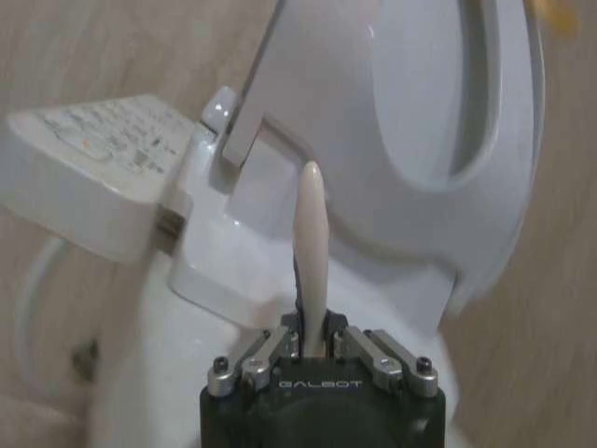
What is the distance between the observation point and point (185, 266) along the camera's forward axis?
0.269 m

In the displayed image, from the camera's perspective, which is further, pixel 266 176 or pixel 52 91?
pixel 52 91

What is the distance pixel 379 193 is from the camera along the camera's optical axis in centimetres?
36.4

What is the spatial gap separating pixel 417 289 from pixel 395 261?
46mm

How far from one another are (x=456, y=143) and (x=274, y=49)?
10.97 inches

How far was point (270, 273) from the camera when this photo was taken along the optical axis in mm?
317

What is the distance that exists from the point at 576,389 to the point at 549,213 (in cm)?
28.1

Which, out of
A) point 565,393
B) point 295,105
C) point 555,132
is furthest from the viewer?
point 555,132

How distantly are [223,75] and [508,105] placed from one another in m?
0.503

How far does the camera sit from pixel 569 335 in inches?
21.80

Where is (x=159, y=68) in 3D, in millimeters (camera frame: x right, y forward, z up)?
(-274, 579, 231)

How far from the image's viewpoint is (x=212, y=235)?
29.8 cm

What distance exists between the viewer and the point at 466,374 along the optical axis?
68.0cm

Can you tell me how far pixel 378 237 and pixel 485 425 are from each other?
1.521 ft

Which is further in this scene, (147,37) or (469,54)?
(147,37)

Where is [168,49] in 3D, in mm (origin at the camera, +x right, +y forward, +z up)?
(-256, 581, 259)

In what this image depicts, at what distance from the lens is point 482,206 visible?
1.313 feet

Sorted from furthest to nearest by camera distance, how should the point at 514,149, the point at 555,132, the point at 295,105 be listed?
the point at 555,132
the point at 514,149
the point at 295,105

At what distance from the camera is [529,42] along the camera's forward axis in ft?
1.400

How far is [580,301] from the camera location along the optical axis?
0.559 metres

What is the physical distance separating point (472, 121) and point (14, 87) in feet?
2.409

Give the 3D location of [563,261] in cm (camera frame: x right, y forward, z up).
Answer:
(52.7, 60.4, -4.9)

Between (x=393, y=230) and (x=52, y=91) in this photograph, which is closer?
(x=393, y=230)
